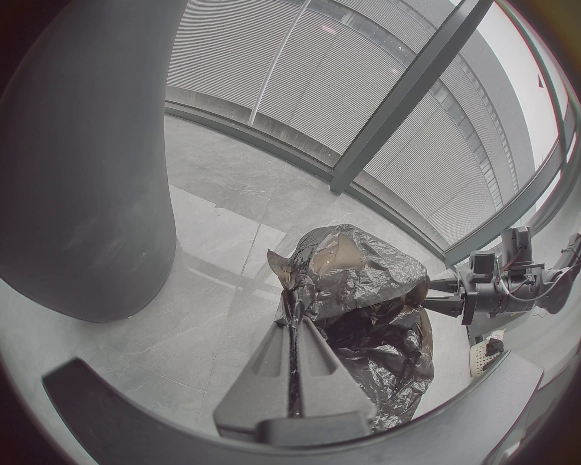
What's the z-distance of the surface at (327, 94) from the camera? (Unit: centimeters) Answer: 57.5cm
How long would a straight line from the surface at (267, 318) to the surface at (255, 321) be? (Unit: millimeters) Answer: 28mm
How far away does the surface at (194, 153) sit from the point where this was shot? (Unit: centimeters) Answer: 52.8cm
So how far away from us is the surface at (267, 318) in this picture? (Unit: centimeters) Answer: 33.2cm
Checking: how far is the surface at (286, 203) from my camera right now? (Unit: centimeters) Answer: 58.8cm
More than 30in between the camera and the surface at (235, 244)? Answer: No
